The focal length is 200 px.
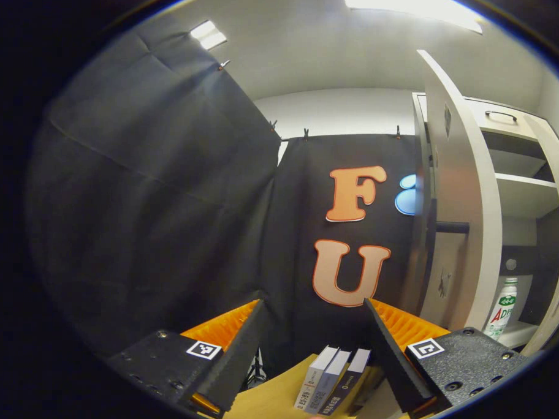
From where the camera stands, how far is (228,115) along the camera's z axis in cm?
70.6

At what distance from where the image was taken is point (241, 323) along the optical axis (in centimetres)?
11.0

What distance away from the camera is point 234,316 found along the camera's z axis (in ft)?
0.381

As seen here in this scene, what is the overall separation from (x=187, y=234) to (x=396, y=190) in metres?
0.855

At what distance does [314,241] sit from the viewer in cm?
88.6

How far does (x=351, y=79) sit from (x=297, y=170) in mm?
1552

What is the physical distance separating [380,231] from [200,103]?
0.918m

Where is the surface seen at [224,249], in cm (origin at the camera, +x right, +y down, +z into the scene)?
(-21.5, 16.8, 71.5)

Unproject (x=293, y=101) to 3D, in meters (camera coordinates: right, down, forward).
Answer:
(0.099, -1.378, 1.910)

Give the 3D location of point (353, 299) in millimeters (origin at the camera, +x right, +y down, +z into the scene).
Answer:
(303, 449, 721)

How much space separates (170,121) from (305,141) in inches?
31.84

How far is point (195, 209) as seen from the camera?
0.605m

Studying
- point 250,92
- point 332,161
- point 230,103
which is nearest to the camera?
point 230,103

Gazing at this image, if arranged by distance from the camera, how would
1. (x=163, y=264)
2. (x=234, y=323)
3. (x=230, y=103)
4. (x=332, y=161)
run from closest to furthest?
(x=234, y=323) < (x=163, y=264) < (x=230, y=103) < (x=332, y=161)

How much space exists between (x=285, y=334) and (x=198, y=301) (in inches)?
19.56

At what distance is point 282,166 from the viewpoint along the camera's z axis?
107.5 centimetres

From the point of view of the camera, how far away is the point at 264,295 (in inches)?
32.58

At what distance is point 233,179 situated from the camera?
30.38 inches

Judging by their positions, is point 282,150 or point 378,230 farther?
point 282,150

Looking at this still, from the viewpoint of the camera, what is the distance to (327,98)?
1.695 metres

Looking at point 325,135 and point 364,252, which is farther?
point 325,135

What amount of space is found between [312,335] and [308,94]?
95.74 inches

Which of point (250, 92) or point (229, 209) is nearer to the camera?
point (229, 209)
